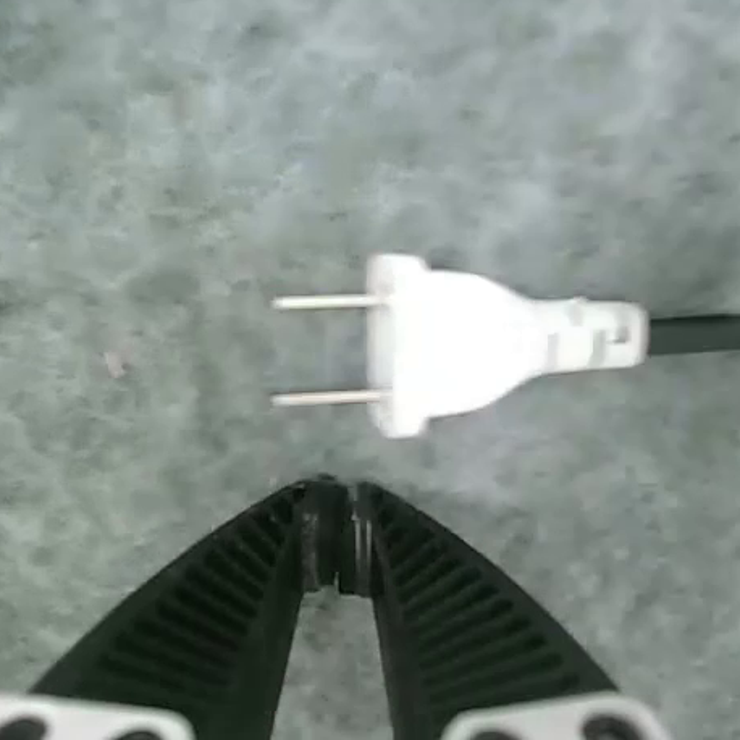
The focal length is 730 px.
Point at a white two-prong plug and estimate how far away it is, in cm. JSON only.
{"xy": [454, 340], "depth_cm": 10.3}
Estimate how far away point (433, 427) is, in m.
0.117
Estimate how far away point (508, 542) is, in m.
0.129
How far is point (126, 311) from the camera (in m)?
0.104
